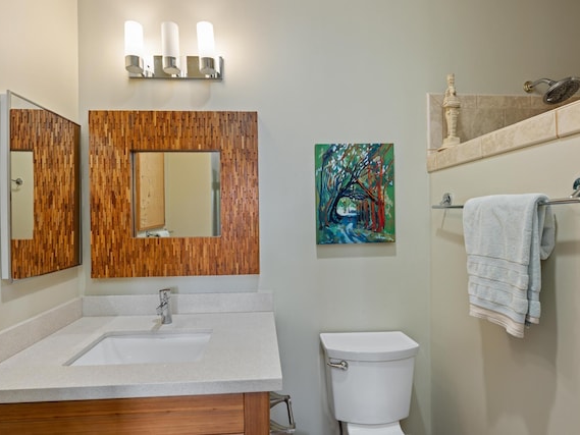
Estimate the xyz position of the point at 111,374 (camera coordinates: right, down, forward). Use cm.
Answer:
(-54, 47, 106)

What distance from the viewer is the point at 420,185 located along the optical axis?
1844 mm

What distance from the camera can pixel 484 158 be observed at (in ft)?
4.55

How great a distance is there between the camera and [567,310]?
1.03 metres

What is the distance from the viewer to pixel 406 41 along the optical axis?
1831 millimetres

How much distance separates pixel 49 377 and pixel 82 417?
16 cm

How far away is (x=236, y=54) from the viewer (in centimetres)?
176

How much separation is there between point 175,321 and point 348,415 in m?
0.87

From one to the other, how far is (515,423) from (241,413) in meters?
0.95

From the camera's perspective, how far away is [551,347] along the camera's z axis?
3.57 ft

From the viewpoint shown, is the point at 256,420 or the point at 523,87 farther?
the point at 523,87

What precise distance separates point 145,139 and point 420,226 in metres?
1.42

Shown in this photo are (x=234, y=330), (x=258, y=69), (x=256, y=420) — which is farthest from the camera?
(x=258, y=69)

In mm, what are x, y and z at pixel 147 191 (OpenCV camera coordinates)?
(-682, -126, 1689)

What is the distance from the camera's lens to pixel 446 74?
1847mm

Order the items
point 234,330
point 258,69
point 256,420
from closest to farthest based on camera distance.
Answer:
point 256,420
point 234,330
point 258,69

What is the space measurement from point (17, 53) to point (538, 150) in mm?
1804

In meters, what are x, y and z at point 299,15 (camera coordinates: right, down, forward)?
(0.04, -1.00, 1.78)

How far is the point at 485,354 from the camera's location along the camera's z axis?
1418mm

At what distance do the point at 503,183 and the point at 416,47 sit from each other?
36.8 inches

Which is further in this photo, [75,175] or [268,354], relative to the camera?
[75,175]

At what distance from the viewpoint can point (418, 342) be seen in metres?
1.85

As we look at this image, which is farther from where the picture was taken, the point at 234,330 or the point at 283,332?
the point at 283,332
